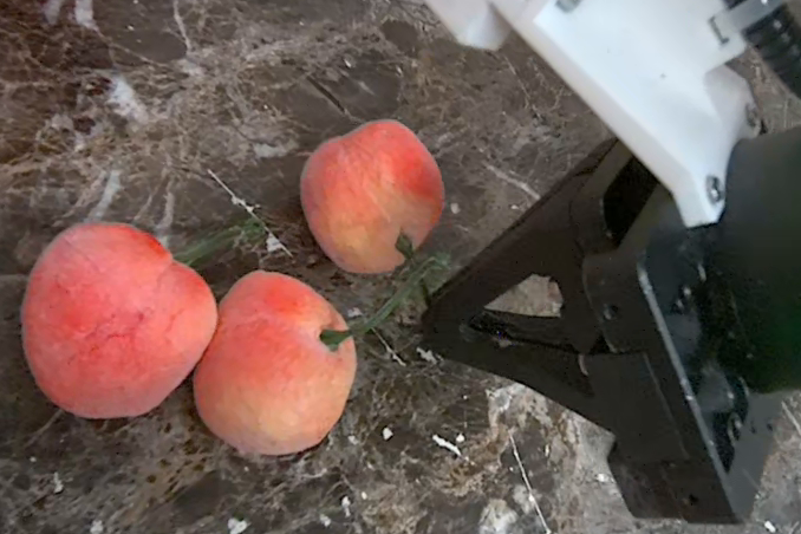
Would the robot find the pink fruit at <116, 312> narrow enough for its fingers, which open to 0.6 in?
no

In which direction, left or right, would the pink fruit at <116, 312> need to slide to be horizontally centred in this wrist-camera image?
right

